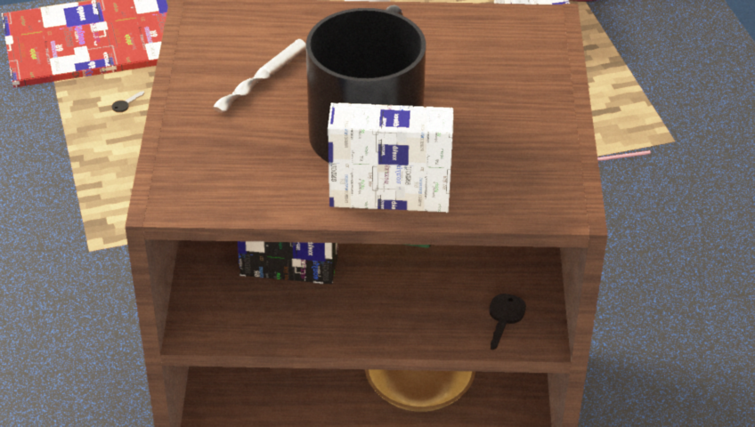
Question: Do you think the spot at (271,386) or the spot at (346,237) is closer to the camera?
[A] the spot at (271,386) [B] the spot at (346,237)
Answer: B

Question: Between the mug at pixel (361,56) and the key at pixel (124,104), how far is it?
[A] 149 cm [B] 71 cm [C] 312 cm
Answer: B

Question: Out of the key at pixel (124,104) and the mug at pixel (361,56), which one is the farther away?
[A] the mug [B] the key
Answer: B

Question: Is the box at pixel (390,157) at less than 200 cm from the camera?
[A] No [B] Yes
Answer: B

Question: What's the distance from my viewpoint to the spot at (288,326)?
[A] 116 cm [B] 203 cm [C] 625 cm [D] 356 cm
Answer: A

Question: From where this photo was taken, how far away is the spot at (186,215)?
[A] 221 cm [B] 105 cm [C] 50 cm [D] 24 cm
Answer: B

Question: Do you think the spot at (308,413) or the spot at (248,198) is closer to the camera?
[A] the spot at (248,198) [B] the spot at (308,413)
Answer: A

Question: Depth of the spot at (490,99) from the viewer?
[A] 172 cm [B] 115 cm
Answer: B

